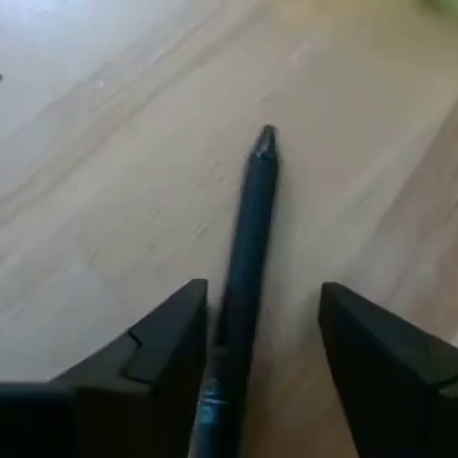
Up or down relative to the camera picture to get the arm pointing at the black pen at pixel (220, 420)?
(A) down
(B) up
(A) down
